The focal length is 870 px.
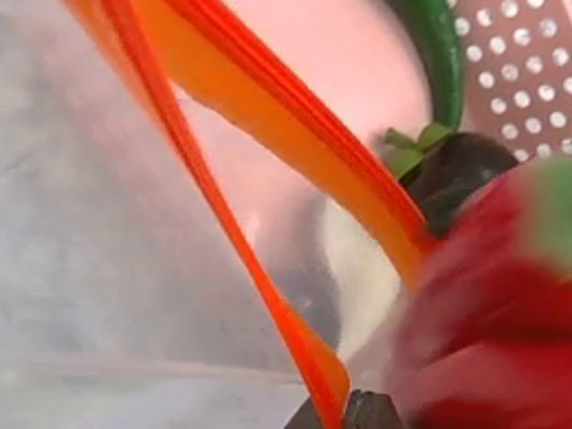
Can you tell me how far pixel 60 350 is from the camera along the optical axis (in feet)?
1.104

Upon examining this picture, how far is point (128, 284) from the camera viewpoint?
354 millimetres

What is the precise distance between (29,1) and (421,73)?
0.627 feet

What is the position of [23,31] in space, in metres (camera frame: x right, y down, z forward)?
(-0.097, -0.067, 0.343)

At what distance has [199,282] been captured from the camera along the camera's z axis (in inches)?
14.53

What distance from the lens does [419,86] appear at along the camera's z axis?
1.446ft

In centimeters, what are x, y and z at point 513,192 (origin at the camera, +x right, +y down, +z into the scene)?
(3.5, -0.3, 12.9)

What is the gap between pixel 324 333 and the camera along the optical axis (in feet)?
1.213

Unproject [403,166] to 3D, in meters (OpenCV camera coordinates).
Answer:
(0.057, -0.023, 0.414)

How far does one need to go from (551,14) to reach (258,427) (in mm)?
231

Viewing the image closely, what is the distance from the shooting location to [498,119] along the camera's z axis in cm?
44.9

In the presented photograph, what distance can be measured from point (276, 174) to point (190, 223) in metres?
0.046

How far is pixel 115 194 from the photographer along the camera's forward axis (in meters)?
0.355

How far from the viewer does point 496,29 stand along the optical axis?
0.425 m

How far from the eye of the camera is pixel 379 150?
0.423 m
